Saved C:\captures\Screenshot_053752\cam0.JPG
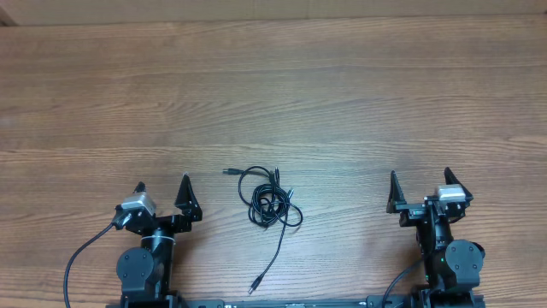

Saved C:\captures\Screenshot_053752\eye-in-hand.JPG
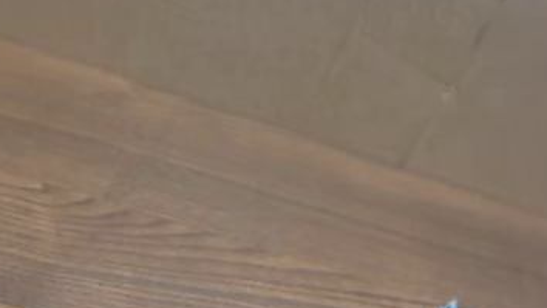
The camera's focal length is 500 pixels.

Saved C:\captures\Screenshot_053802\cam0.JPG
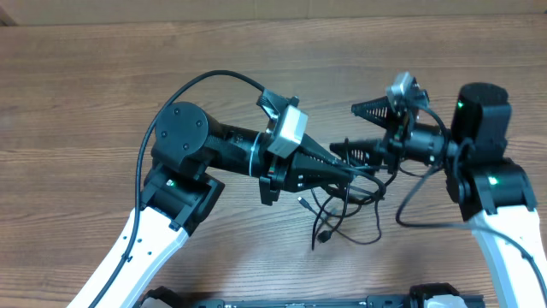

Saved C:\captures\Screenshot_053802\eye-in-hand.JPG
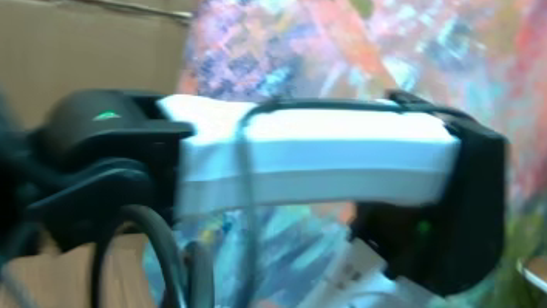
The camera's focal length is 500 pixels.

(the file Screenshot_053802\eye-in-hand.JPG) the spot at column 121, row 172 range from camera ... 0.22 metres
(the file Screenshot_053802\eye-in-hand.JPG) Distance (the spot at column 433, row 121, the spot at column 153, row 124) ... 0.19 metres
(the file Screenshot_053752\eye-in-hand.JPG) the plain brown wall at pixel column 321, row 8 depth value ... 0.58 metres
